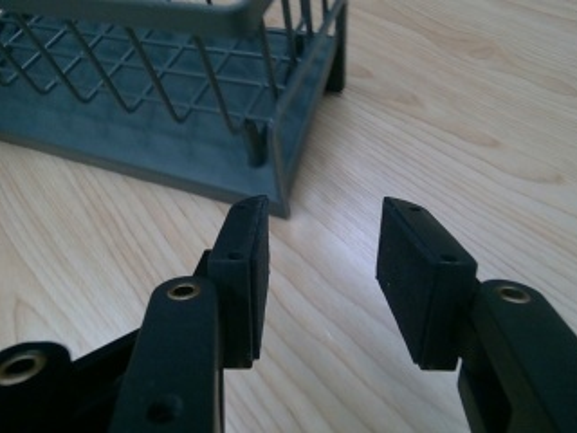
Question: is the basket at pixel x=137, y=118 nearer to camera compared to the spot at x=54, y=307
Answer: No

